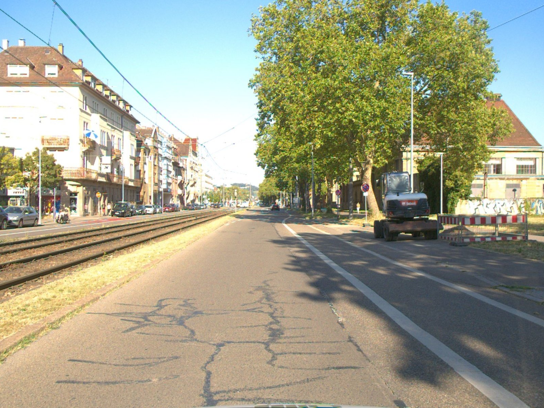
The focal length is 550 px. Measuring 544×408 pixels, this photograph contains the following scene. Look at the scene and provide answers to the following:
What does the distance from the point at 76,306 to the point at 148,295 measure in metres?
1.61

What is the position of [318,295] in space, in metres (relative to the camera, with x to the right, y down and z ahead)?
(0.79, 1.48, 9.34)

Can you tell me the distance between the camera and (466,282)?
11863 millimetres

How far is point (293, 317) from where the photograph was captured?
751 cm

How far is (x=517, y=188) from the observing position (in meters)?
65.4

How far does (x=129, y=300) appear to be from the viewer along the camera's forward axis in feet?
28.0

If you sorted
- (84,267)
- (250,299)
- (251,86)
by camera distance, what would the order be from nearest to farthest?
(250,299), (84,267), (251,86)

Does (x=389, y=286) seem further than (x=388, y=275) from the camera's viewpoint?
No

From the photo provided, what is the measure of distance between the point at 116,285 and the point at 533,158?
72.6 meters

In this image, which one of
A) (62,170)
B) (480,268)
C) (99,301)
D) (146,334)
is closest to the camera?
(146,334)

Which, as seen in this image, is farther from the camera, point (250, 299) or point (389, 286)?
point (389, 286)

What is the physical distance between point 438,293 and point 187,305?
4662mm

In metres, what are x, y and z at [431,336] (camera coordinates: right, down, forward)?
(1.92, 1.51, 6.60)

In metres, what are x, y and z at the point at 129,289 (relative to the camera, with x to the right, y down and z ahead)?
(-2.52, 1.43, 9.65)

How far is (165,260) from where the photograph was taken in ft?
47.4

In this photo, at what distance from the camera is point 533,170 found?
7194 cm

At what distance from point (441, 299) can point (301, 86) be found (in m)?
31.6

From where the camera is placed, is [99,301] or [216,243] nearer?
[99,301]

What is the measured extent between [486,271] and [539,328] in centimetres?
592

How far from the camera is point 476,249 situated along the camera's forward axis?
1844 cm

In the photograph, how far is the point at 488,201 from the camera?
2114 inches

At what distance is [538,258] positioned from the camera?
15.2m

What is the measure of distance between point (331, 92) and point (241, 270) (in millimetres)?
23203
